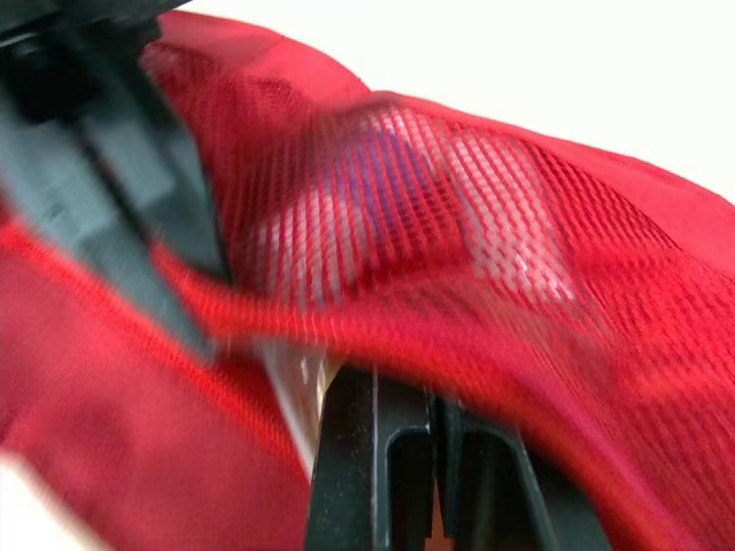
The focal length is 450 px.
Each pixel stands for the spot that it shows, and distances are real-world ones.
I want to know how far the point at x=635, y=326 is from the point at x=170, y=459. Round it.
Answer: 0.13 m
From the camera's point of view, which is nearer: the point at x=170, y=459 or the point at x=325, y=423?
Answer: the point at x=325, y=423
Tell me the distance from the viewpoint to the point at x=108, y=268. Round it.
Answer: 0.08 m
